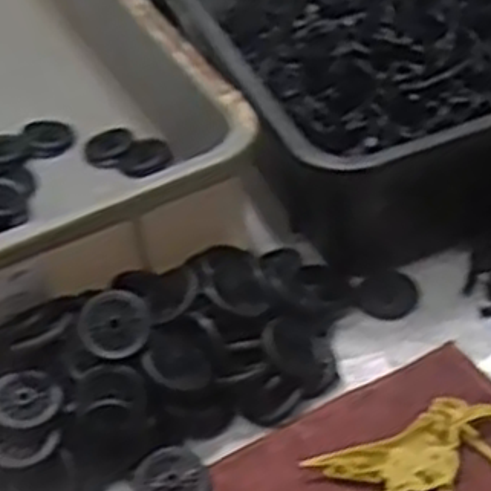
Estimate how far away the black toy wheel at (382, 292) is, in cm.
61.8
